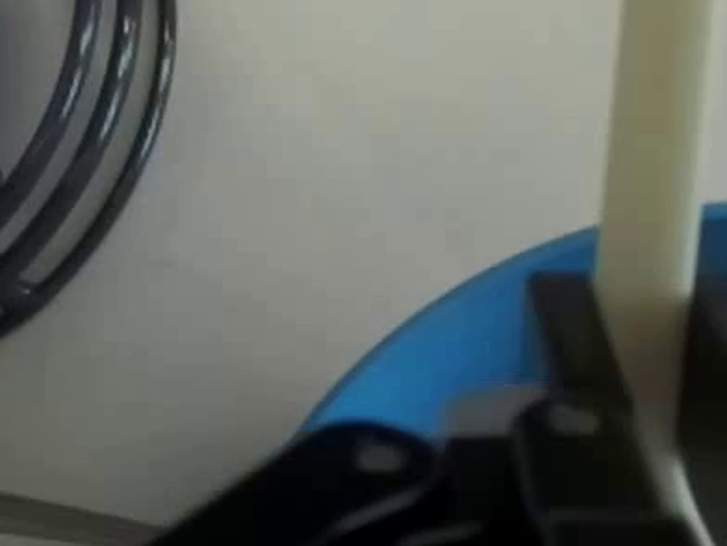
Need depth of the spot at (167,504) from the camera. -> 29.7 cm.
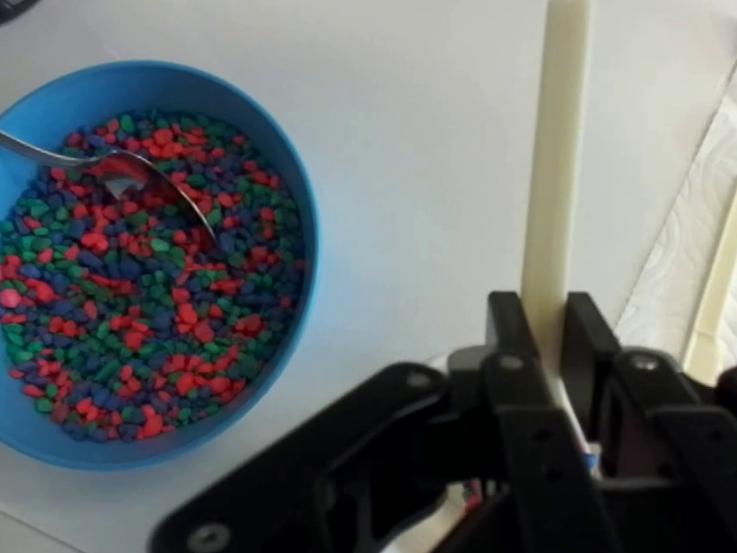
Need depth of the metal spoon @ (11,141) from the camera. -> 30.0 cm.
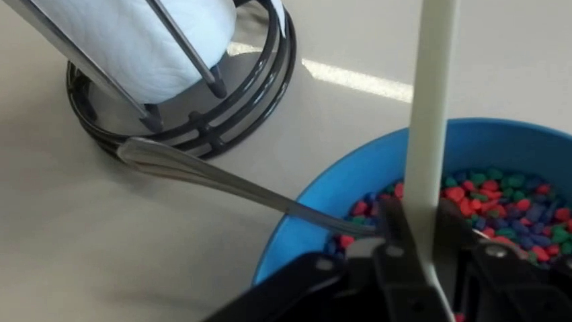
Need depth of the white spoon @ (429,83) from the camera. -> 14.9 cm.
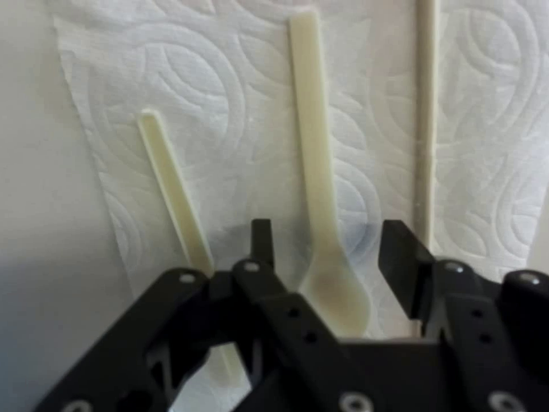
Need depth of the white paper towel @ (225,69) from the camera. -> 15.0 cm.
